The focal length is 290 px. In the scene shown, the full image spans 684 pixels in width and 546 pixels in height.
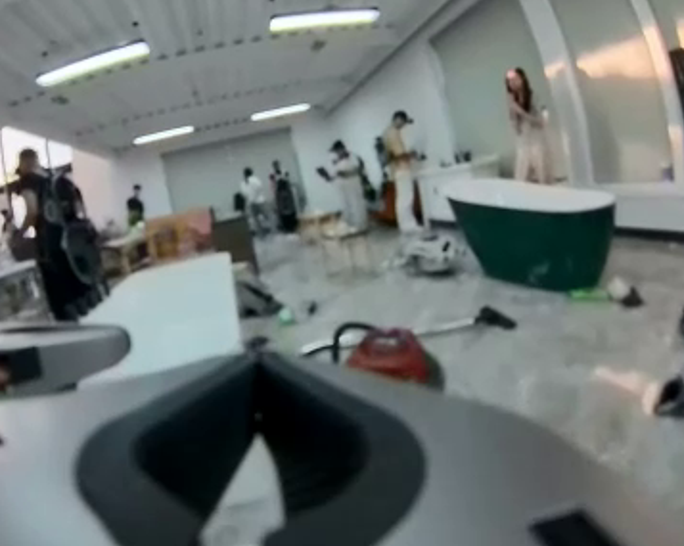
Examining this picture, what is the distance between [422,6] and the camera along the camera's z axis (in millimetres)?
2726

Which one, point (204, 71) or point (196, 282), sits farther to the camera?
point (204, 71)

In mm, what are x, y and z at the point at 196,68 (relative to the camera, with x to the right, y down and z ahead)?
(-1812, -2714, 2840)

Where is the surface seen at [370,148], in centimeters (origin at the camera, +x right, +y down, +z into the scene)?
(62.8, -233.2, 526.8)

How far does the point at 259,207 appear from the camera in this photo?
5770mm

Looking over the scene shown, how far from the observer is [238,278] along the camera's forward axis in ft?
6.95

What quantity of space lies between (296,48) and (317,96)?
180.1 centimetres

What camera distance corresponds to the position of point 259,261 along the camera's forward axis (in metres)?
3.96

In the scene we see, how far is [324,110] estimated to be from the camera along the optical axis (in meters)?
5.68

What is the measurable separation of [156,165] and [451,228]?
5.49 meters

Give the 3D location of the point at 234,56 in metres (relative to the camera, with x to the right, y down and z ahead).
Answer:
(-1.264, -2.818, 2.888)

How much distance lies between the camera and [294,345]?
68.94 inches

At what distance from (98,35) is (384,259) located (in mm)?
3797

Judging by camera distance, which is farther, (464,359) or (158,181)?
(158,181)

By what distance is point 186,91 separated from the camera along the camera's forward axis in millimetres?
3402

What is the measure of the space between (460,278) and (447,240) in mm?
380

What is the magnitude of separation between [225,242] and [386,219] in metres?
2.58

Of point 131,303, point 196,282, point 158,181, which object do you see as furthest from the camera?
point 158,181

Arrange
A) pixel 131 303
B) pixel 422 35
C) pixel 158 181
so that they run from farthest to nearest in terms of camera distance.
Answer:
pixel 158 181 > pixel 422 35 > pixel 131 303

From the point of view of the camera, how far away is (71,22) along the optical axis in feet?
3.80

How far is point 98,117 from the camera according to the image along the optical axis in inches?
119.45

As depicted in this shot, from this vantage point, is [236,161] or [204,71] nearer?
[204,71]

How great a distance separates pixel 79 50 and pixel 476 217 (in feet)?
13.13
